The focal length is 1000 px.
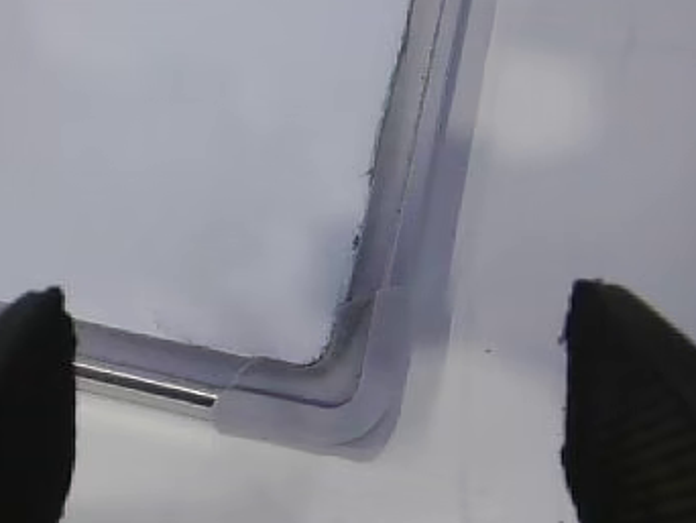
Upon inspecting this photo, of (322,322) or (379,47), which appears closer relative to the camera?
(322,322)

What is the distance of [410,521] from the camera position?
0.294 metres

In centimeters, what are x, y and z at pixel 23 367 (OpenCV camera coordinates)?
(-3.3, 1.1, 10.3)

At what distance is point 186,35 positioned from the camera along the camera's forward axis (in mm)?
340

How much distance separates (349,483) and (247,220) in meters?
0.084

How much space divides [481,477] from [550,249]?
7.5cm

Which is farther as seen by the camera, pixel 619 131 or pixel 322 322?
pixel 619 131

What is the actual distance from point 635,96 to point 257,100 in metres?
0.131

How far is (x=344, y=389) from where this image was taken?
0.948ft

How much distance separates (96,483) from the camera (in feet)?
0.966

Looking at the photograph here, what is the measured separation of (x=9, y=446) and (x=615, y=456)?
0.061 metres

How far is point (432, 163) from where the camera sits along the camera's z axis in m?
0.325

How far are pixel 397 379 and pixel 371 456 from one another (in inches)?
0.99

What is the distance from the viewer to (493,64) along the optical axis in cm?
35.0

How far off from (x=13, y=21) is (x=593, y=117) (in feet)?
0.671

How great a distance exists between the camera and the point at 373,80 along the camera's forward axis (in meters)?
0.334

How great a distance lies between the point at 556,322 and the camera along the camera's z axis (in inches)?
12.44

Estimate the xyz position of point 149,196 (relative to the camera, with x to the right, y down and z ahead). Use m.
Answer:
(-0.063, -0.021, 0.316)

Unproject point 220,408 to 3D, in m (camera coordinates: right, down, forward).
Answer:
(-0.036, 0.041, 0.286)

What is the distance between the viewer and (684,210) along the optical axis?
33.0cm

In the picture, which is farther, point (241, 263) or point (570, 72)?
point (570, 72)
